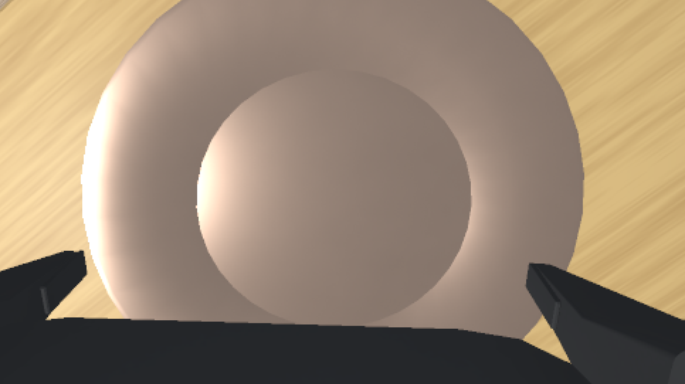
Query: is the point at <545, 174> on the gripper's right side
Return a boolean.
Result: True
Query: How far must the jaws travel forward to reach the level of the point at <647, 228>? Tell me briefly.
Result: The along-axis distance from the fingertips to the point at <647, 228> works out to 15.8 cm.
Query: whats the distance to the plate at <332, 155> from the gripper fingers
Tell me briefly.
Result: The plate at <332, 155> sits 15.0 cm from the gripper's fingertips.
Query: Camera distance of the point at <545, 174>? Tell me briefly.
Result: Seen from the camera, the point at <545, 174> lies at a depth of 24.8 cm.
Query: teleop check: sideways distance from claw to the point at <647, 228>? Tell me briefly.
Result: To be in line with the point at <647, 228>, the fingertips should slide 18.1 cm right.
